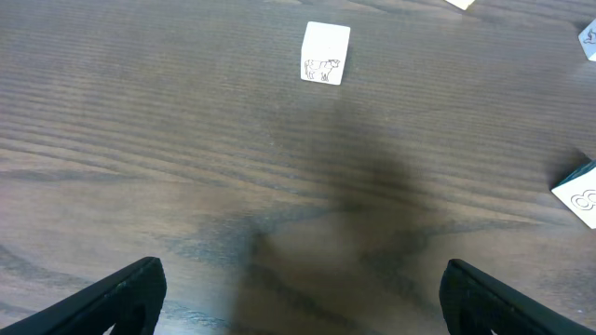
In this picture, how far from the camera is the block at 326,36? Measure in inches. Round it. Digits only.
8
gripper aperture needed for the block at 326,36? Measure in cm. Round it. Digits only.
3
